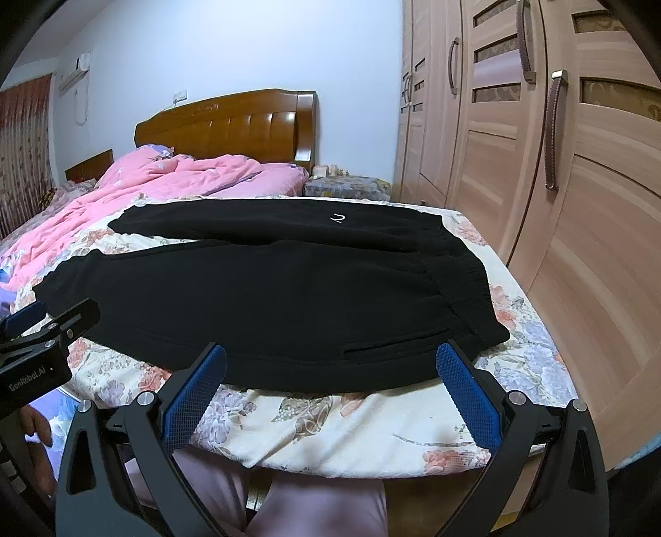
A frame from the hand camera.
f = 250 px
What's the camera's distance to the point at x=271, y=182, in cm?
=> 125.6 centimetres
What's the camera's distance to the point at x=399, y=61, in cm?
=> 131.3 centimetres
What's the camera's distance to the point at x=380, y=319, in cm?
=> 27.3 centimetres
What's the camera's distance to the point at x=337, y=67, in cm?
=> 139.7 centimetres
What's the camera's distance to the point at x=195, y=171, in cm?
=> 129.7 centimetres
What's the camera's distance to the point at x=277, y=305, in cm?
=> 29.2 centimetres
